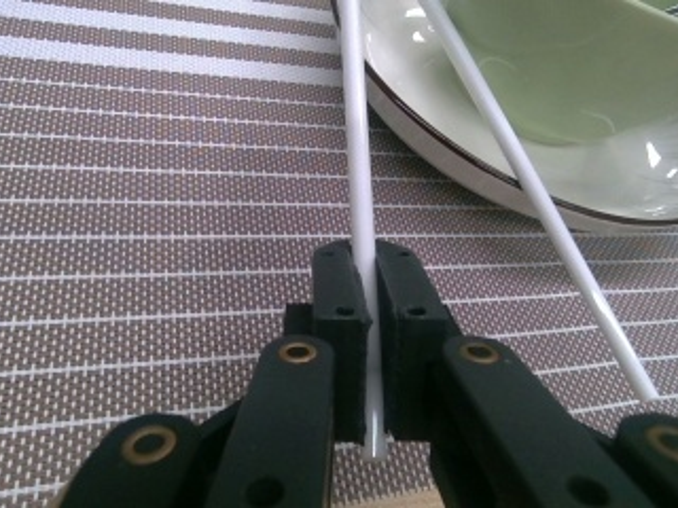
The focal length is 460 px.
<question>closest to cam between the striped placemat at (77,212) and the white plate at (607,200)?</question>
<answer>The striped placemat.</answer>
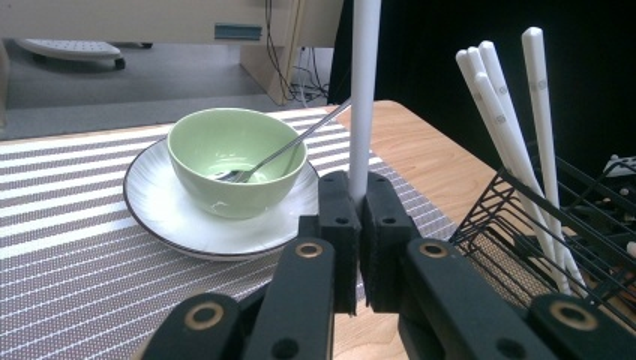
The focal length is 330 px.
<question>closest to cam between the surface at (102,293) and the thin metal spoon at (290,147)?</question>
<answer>The surface at (102,293).</answer>
